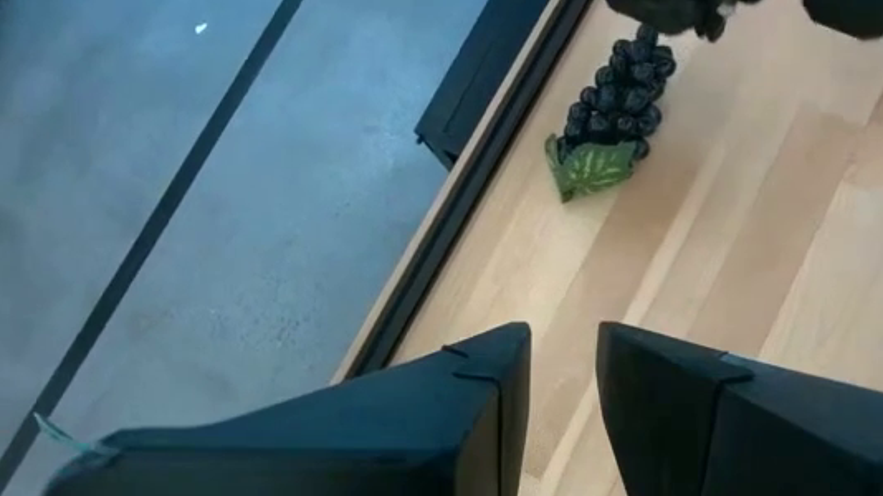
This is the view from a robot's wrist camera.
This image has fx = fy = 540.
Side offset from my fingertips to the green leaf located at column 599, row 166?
49 mm to the right.
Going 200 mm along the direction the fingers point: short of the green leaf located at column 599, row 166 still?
Yes.
